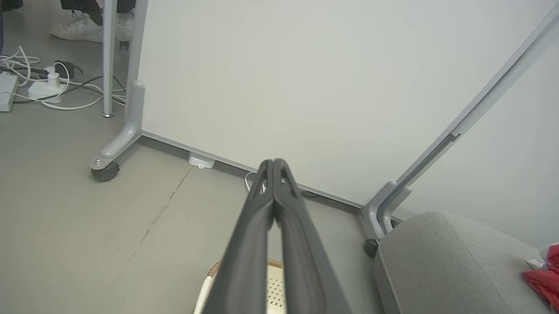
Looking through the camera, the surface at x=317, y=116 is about 68.8 centimeters away.
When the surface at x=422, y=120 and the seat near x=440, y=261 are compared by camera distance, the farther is the surface at x=422, y=120.
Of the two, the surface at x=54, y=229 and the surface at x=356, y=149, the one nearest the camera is the surface at x=54, y=229.
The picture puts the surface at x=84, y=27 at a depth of 127.2 centimeters.
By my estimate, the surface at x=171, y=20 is 54.4 centimeters from the camera.
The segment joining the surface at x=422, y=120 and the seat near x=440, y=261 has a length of 42.5 centimeters.
